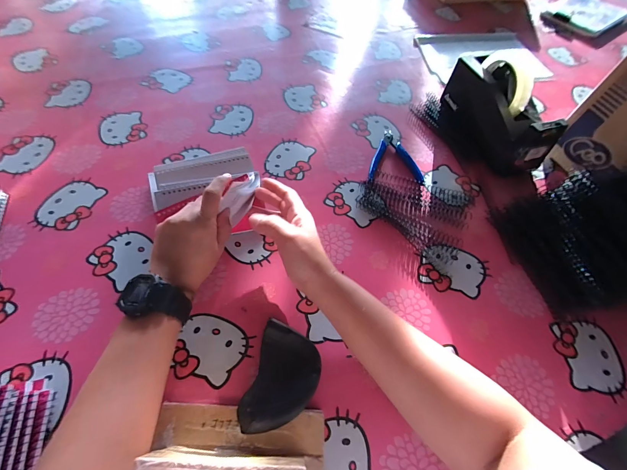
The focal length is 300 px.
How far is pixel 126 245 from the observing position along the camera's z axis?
392 millimetres

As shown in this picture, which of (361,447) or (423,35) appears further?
(423,35)

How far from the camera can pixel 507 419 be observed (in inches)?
9.73

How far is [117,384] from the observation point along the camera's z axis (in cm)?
24.5

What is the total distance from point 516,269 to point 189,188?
45.3 cm

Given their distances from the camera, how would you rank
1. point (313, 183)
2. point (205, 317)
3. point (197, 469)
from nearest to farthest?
1. point (197, 469)
2. point (205, 317)
3. point (313, 183)

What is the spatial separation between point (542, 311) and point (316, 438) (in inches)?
12.43

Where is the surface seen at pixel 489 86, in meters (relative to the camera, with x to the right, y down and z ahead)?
(0.277, -0.232, 0.470)

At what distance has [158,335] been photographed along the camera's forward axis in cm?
27.8

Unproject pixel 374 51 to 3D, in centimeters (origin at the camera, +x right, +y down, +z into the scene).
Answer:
(13.7, -41.3, 67.3)

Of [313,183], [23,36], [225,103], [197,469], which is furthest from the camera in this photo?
[23,36]

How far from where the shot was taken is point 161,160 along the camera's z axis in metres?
0.472

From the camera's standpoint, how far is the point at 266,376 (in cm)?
30.3

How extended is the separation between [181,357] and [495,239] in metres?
0.431

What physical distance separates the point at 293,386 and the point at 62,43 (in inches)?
31.88

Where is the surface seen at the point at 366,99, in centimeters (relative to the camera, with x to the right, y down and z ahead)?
(10.1, -26.0, 57.8)

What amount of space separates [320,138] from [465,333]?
1.195ft

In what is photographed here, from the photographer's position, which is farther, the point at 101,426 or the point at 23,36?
the point at 23,36

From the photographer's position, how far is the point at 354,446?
0.971 ft

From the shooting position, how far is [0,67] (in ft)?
1.894

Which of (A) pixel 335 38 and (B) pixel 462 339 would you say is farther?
(A) pixel 335 38

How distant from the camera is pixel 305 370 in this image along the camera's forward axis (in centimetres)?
31.1

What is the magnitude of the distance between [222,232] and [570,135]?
55.5 cm
